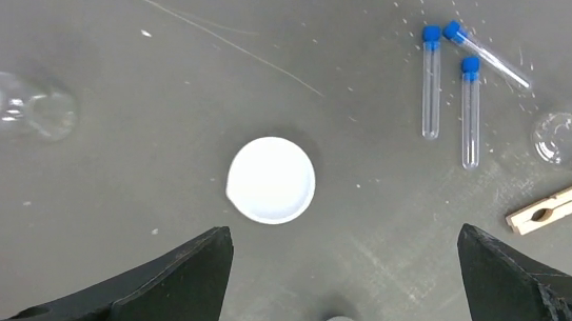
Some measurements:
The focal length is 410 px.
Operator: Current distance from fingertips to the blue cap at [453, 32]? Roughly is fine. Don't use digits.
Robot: Twenty-four centimetres
